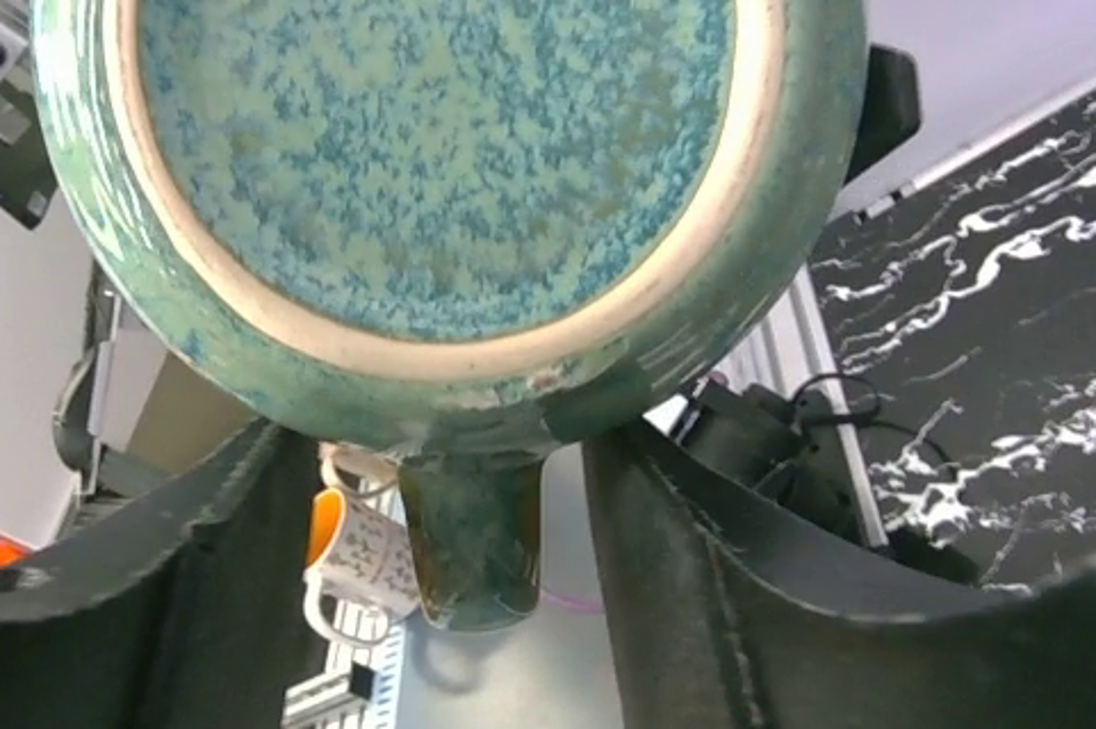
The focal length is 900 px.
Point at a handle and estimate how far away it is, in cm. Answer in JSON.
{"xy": [475, 534], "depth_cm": 13.8}
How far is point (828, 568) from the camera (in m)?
0.074
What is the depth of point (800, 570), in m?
0.073
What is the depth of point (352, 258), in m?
0.105
